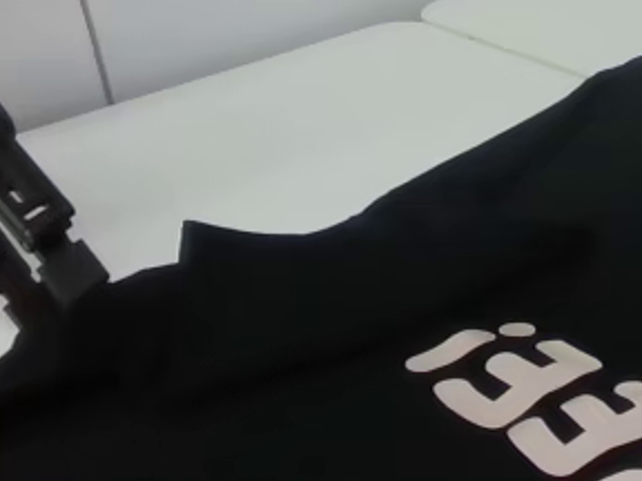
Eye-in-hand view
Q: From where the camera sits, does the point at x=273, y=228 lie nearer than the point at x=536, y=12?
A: yes
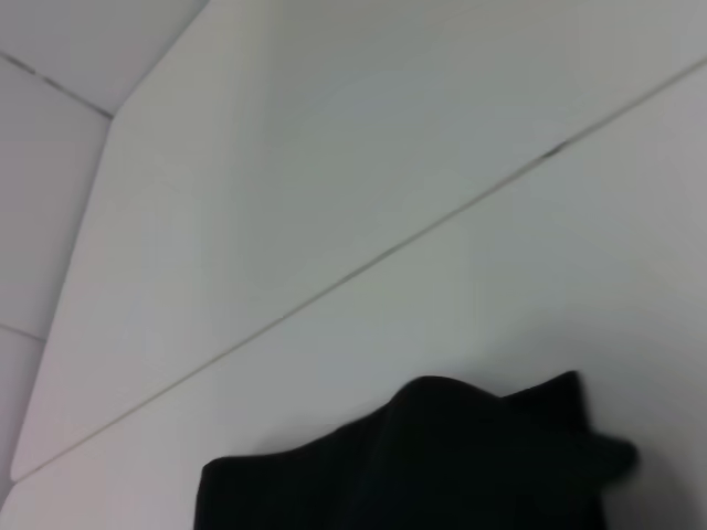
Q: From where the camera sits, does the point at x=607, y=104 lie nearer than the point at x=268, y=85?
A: yes
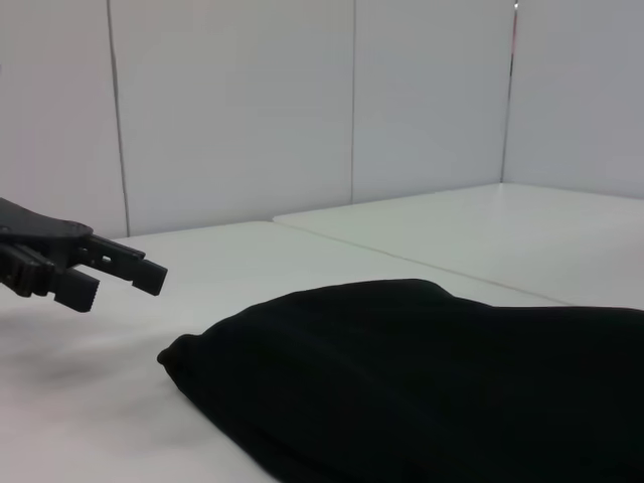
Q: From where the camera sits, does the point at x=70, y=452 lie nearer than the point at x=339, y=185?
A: yes
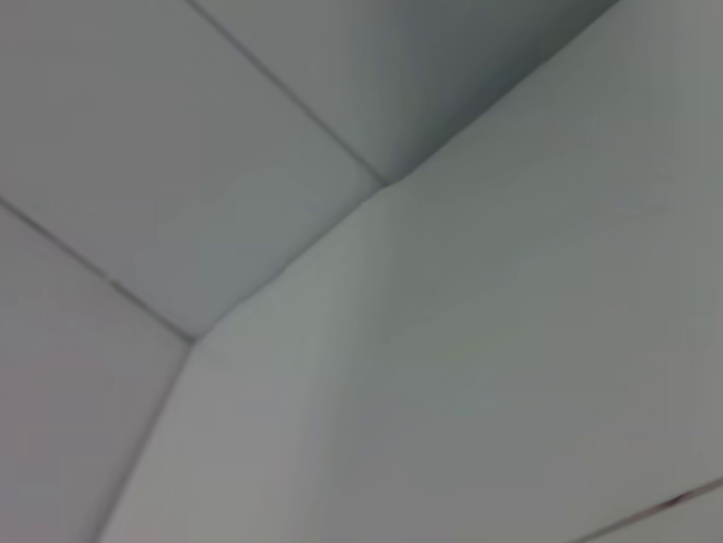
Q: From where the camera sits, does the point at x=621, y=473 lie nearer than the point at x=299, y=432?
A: yes
